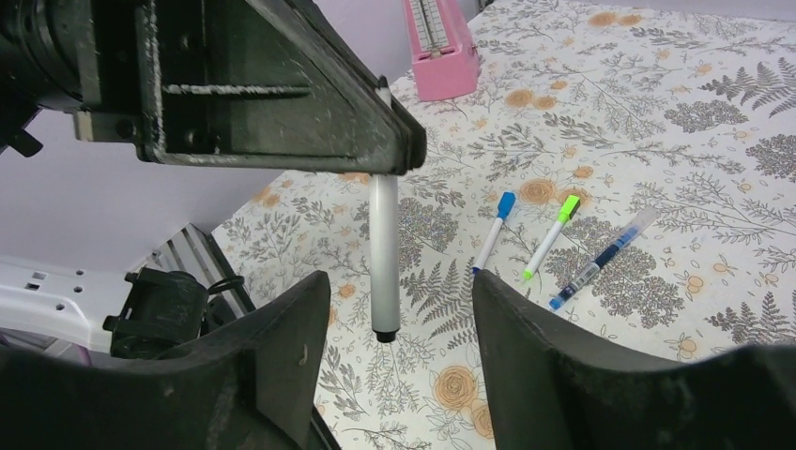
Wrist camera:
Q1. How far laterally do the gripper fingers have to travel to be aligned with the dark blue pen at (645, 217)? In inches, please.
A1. right: 9.5 inches

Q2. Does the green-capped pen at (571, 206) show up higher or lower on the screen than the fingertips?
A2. higher

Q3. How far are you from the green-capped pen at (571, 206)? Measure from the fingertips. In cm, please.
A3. about 33.0 centimeters

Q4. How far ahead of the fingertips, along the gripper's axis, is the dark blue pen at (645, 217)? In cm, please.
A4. about 18.3 centimeters

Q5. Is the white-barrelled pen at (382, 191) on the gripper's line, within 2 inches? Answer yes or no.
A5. yes

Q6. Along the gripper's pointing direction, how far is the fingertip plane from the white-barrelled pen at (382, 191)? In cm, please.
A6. about 1.1 centimeters

